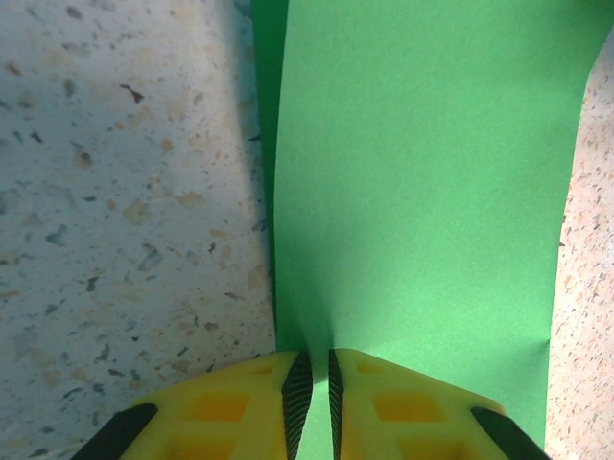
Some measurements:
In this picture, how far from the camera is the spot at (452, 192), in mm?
93 mm.

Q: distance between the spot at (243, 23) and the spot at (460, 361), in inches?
4 in.

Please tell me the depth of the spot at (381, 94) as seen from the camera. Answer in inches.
3 in.

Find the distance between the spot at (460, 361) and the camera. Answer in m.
0.12 m.

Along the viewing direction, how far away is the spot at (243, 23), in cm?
6 cm.

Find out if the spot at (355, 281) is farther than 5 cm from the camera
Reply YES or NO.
YES.

